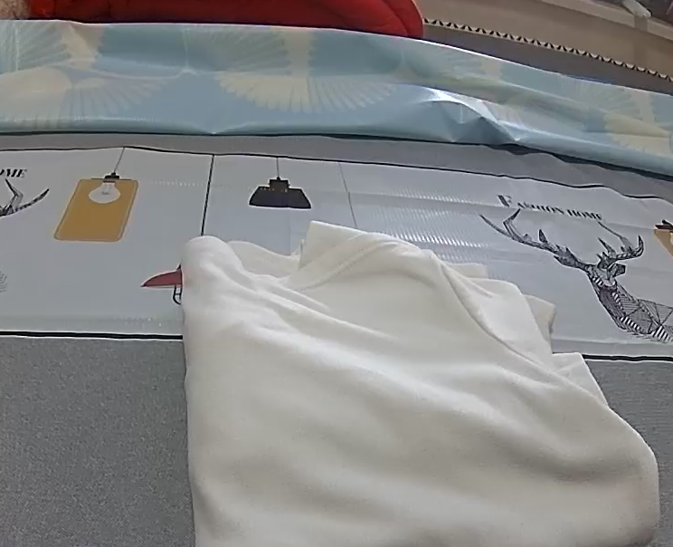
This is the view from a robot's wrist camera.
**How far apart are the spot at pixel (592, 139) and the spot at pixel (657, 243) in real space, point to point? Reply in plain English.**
The real-world distance between the spot at pixel (592, 139) and the spot at pixel (657, 243) is approximately 26.7 centimeters.

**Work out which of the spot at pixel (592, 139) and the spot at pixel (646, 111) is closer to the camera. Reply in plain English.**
Between the spot at pixel (592, 139) and the spot at pixel (646, 111), the one that comes first in depth is the spot at pixel (592, 139).

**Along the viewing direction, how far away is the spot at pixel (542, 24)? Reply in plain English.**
The z-distance from the camera to the spot at pixel (542, 24) is 145.8 centimeters.

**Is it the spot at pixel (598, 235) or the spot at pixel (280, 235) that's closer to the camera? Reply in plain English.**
For the spot at pixel (598, 235) versus the spot at pixel (280, 235), closer to the camera is the spot at pixel (280, 235).

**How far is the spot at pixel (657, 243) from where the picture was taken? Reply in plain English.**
The spot at pixel (657, 243) lies at roughly 69.1 centimeters from the camera.

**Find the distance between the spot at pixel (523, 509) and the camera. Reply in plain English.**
The spot at pixel (523, 509) sits 31.0 centimeters from the camera.

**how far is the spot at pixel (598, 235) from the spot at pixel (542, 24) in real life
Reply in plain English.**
distance from the spot at pixel (542, 24) to the spot at pixel (598, 235) is roughly 97.5 centimeters

